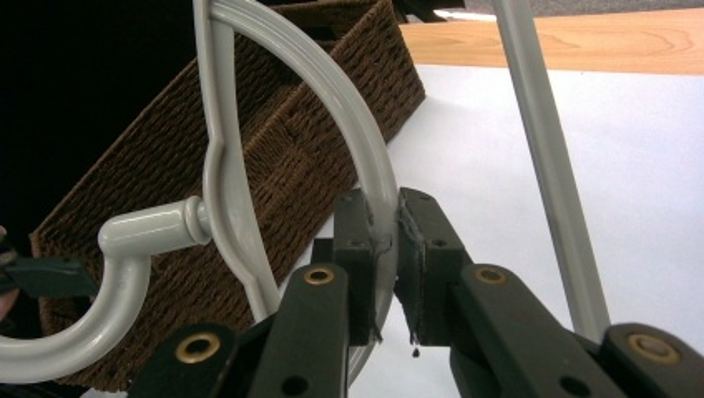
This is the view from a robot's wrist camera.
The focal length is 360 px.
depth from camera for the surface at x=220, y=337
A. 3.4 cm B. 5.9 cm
B. 5.9 cm
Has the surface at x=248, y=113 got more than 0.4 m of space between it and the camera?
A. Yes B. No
A. Yes
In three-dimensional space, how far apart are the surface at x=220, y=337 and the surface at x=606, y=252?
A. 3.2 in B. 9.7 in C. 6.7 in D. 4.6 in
B. 9.7 in
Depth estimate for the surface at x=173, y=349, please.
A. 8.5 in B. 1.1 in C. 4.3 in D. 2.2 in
D. 2.2 in
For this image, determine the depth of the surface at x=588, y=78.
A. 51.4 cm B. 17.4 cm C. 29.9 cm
C. 29.9 cm
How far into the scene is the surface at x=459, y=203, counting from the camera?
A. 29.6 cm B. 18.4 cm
A. 29.6 cm
